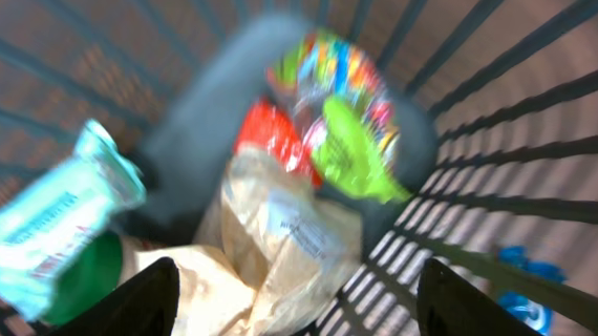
Operator: How far is the Oreo packet at (25, 239) beyond where the jaws currently end, along the gripper axis?
Robot: 10.0 cm
Operator: The Oreo packet at (25, 239), relative to the gripper: left side or right side?
Robot: left
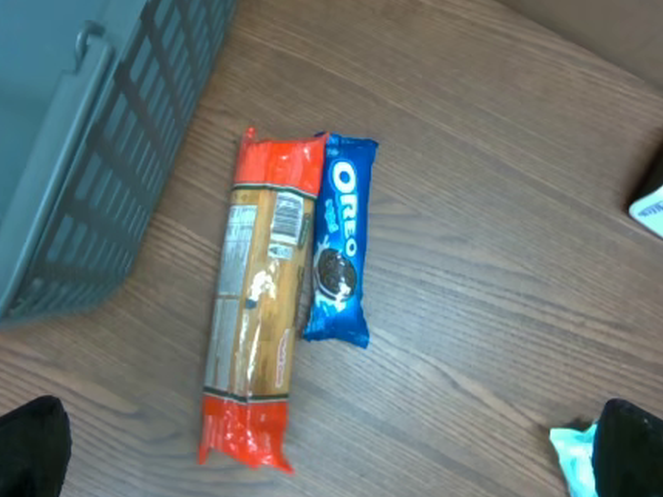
Operator: How far is the long orange cracker pack at (280, 164) beyond where the jaws currently end, along the gripper axis?
Robot: 36.0 cm
Operator: The long orange cracker pack at (280, 164), relative to the gripper: left side or right side?
Robot: left
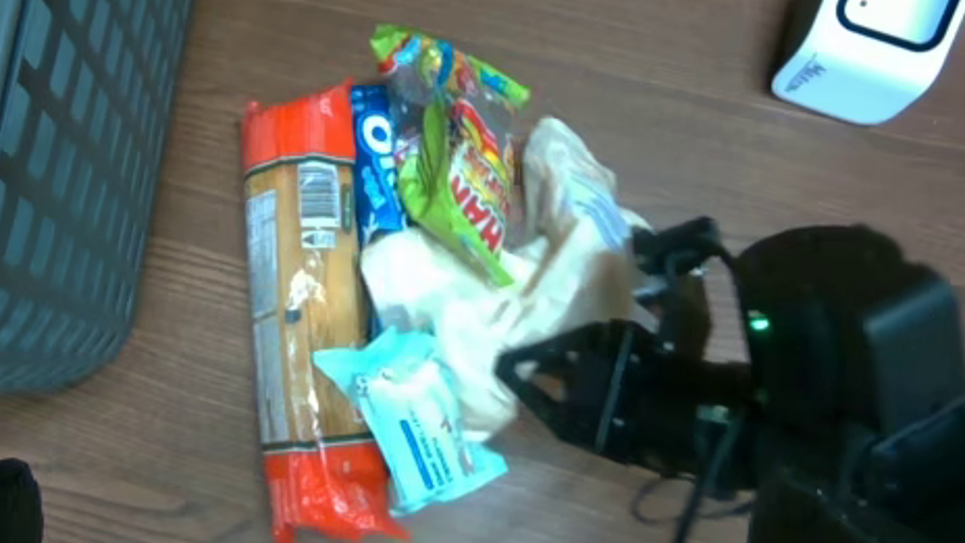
Operator: How far is the small blue packet at (392, 375) beyond where the jaws currently end, along the gripper axis?
Robot: 26.0 cm
